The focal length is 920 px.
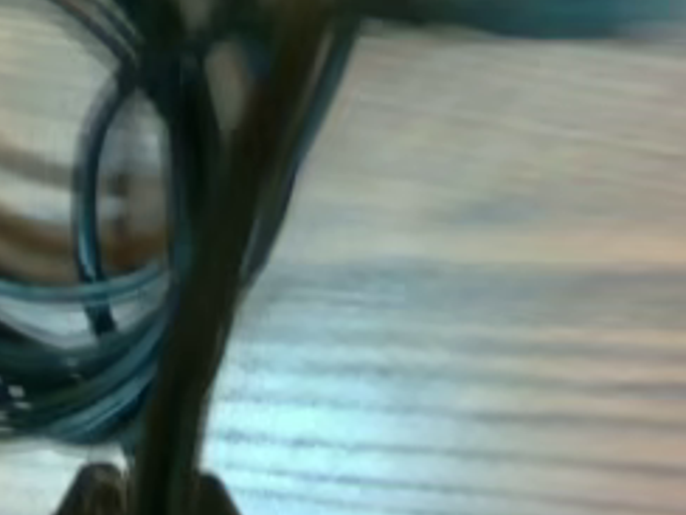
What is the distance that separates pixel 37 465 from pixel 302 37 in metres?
0.113

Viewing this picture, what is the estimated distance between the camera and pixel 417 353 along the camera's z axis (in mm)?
187

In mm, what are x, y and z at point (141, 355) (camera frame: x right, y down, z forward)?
(-41, 20, 184)

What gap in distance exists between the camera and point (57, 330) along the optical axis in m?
0.184

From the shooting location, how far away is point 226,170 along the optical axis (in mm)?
171

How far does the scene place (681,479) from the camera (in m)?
0.197

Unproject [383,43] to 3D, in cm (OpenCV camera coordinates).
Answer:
(0.7, -3.7, 16.1)

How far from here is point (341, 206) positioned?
0.571 ft

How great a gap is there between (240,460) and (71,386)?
0.039 meters

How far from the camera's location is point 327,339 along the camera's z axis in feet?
0.610

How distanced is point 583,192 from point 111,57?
0.291 feet

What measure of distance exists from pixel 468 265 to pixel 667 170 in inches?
1.49

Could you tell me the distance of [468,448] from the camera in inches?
7.69

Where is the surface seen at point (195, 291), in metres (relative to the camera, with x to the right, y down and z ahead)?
(-0.029, 0.007, 0.180)

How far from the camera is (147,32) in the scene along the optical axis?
0.526 ft

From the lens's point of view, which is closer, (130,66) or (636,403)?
(130,66)

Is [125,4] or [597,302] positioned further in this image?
[597,302]

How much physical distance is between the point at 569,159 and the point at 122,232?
3.30 inches

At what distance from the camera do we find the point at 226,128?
0.550 ft
